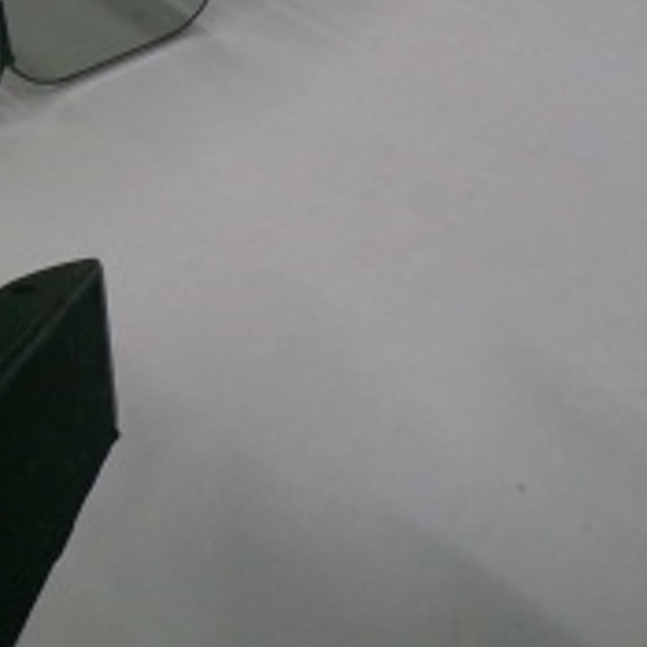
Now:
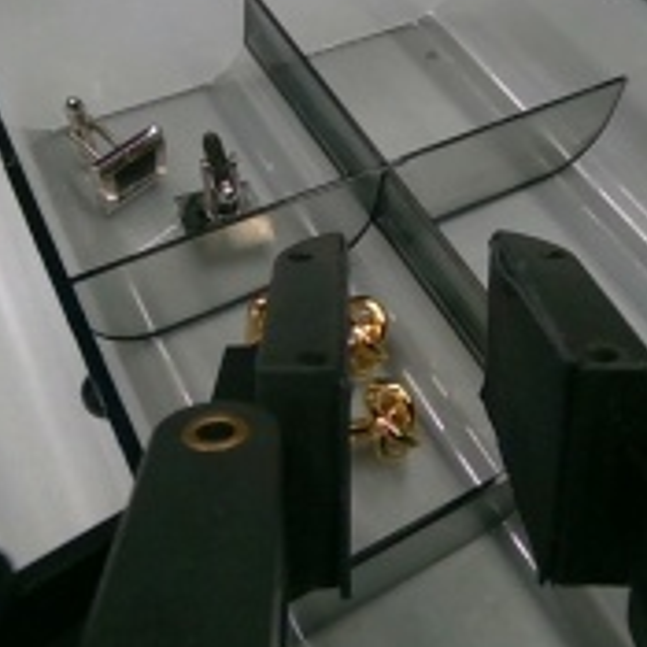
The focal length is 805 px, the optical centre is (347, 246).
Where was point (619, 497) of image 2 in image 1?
on the gripper
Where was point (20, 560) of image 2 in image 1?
out of view
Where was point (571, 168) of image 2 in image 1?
out of view
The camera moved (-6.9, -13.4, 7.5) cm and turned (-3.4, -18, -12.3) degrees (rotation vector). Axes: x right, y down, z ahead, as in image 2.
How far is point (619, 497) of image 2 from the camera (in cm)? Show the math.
In image 1: it moves with the camera, so can't triangulate
Estimated depth ≈ 7.3 cm
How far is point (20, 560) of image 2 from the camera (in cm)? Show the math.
In image 1: out of view, so can't triangulate
Estimated depth ≈ 12.6 cm
